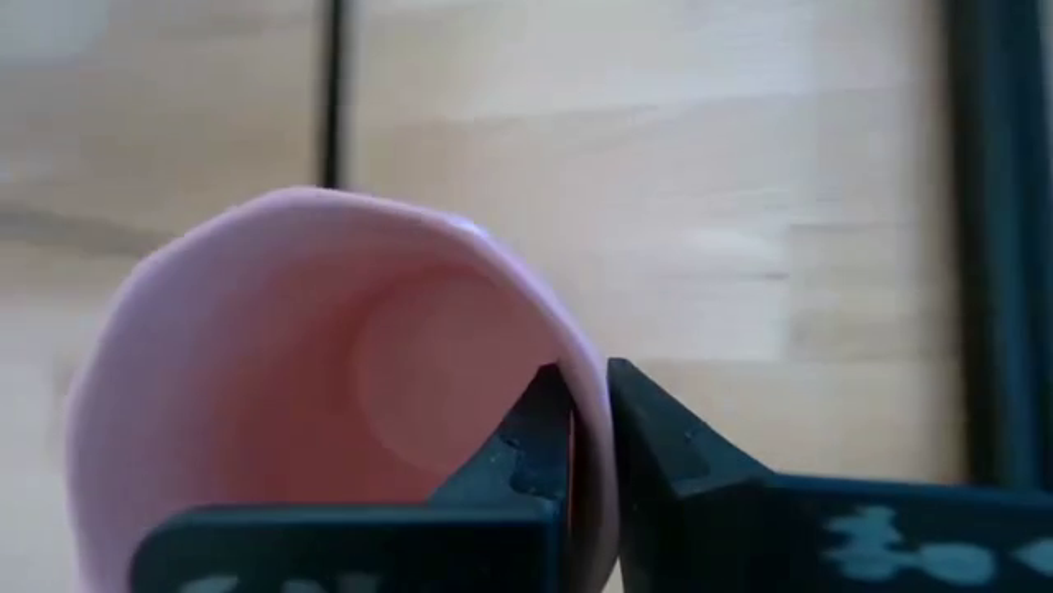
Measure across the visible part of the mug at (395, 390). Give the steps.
Actual span ≈ 9.6 cm
Opposite edges: (73, 390), (606, 390)
Apparent span = 606 − 73 = 533 px
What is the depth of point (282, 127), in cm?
22.6
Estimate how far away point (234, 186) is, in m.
0.229
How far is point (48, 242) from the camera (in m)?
0.245
